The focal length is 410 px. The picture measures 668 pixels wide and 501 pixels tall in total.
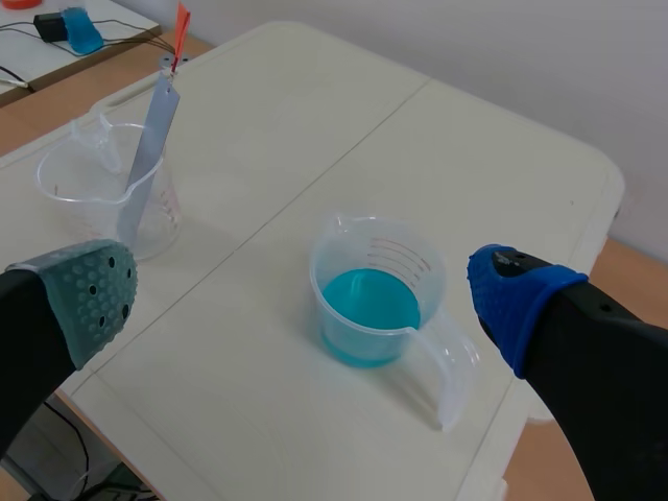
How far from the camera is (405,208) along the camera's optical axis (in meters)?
0.41

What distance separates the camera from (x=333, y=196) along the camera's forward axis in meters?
0.41

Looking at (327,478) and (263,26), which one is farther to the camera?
(263,26)

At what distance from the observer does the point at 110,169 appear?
34.6cm

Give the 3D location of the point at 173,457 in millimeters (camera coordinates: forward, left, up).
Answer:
(267, 110, -138)

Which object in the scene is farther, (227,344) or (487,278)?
(227,344)

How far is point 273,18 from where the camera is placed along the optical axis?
0.82 m

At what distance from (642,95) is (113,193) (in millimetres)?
652

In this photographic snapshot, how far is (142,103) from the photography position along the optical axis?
48.0 centimetres

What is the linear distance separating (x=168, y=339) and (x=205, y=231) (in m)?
0.11

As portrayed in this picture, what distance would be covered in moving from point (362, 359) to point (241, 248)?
15.3 centimetres

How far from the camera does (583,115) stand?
23.67 inches

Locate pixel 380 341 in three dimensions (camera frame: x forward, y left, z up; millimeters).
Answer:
(250, -24, -57)

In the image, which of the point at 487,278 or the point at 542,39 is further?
the point at 542,39

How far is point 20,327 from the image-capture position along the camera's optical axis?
3.01 inches

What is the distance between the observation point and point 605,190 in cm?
44.3

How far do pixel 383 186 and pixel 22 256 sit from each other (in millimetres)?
337

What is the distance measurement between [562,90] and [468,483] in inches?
22.22

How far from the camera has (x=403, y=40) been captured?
691mm

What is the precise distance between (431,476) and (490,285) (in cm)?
22.1

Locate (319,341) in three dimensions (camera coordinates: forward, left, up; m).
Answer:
(0.321, 0.016, -0.074)

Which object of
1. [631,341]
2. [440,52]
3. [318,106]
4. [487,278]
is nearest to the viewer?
[631,341]

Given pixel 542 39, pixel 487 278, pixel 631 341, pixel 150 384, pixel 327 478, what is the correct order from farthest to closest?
pixel 542 39
pixel 150 384
pixel 327 478
pixel 487 278
pixel 631 341
